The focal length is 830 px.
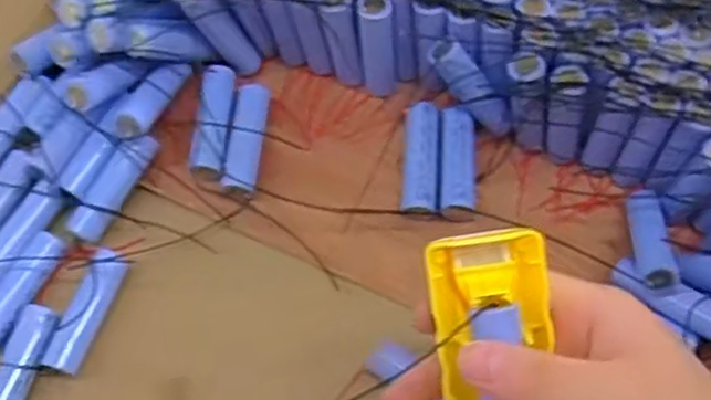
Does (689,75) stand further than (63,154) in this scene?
No

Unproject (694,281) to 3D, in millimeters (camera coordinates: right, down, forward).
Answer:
(164, 39, 396)

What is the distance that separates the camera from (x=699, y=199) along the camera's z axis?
414 mm

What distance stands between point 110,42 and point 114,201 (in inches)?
3.31

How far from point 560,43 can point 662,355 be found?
0.184 m

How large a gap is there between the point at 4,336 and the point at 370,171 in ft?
0.681

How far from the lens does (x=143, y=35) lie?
44.8cm

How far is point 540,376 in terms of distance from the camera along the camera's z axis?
275 mm

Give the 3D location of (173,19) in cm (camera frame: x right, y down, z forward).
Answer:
(-9.6, -9.5, 44.9)

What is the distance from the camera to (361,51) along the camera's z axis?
464mm

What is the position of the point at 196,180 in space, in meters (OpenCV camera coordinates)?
(-0.087, -0.010, 0.461)

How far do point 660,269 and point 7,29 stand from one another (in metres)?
0.412

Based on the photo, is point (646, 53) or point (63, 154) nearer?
point (646, 53)

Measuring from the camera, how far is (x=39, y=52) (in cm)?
47.1

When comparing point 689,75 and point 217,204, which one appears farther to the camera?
point 217,204

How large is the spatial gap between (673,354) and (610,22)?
202 mm

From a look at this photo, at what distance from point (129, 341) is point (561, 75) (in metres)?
0.256

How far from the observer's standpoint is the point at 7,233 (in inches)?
17.57

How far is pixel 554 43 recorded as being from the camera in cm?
41.5

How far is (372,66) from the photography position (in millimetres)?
474

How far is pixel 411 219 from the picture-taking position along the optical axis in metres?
0.448
